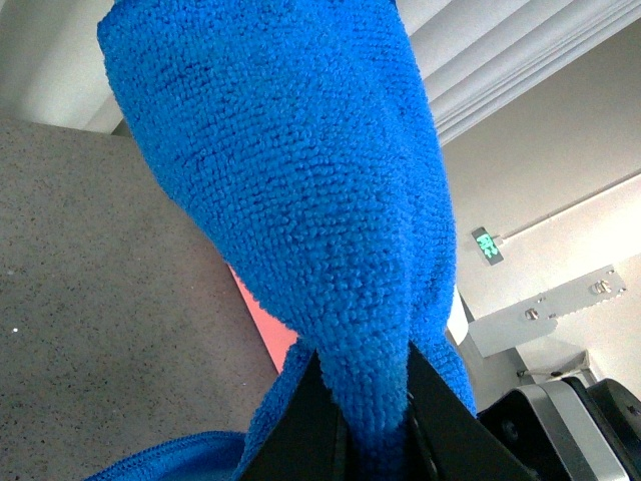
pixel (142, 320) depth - 42.1 centimetres
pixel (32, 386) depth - 31.6 centimetres
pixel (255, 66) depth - 8.6 centimetres
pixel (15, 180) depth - 39.0 centimetres
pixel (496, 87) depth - 85.2 centimetres
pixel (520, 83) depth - 86.7 centimetres
